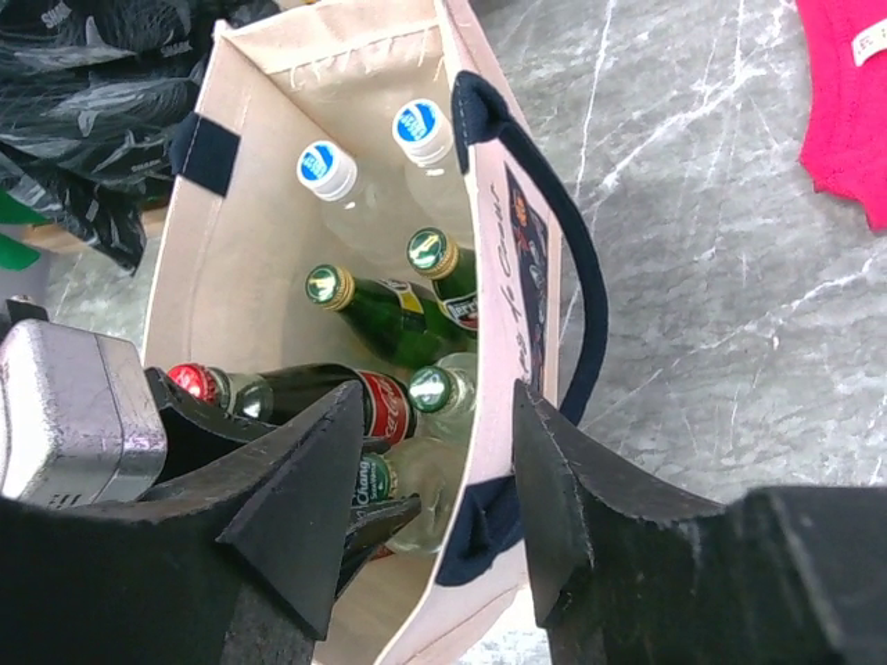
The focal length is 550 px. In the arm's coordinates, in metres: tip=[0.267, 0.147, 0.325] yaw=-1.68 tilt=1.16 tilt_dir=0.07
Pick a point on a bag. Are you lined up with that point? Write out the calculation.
Bag: at (334, 65)
Where the gripper would land if lowered straight down: (478, 407)
Gap right in the image ≈ -0.107 m
Gap up in the image ≈ 0.207 m
Image right, in the arm's axes = (cos(yaw), sin(yaw)) = (cos(-1.68), sin(-1.68)) = (-0.109, -0.994)
Image up, in the arm's axes = (-sin(yaw), cos(yaw)) = (0.994, -0.109)
Move = gap right · image right + gap up · image up = -0.107 · (-0.109, -0.994) + 0.207 · (0.994, -0.109) = (0.217, 0.084) m
New position = tip + move = (0.267, 0.147) + (0.217, 0.084) = (0.484, 0.231) m
Distance to move = √(0.217² + 0.084²) = 0.233 m
Lined up (within 0.02 m)? 0.233 ≥ 0.02, so no
